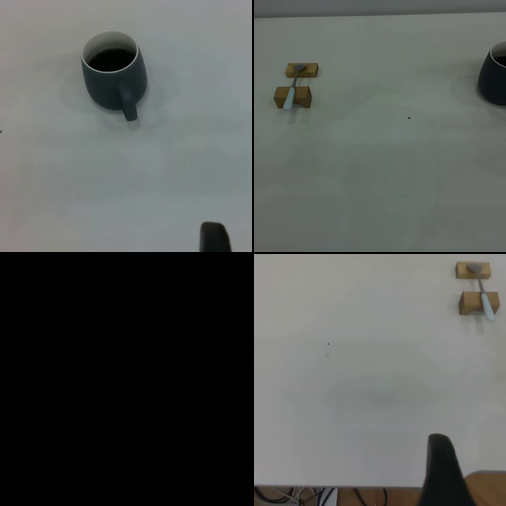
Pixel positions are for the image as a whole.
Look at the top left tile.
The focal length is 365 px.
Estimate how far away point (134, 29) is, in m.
0.665
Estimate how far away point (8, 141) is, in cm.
55.0
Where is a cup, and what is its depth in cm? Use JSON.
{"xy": [112, 76], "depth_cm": 50.9}
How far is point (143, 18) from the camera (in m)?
0.680
